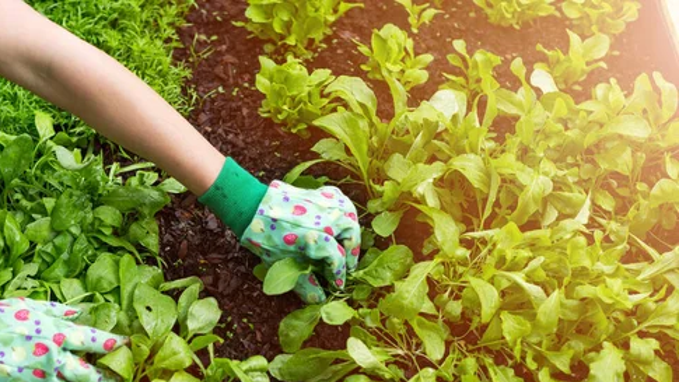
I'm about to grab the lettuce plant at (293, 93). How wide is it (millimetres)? Approximately 90 mm.
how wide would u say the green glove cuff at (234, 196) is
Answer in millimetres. Approximately 83 mm.
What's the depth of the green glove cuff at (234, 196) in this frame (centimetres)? Approximately 135.4 cm.
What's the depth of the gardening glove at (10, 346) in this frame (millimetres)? Approximately 1274 mm.
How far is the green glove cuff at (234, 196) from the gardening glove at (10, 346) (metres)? Approximately 0.277 m.
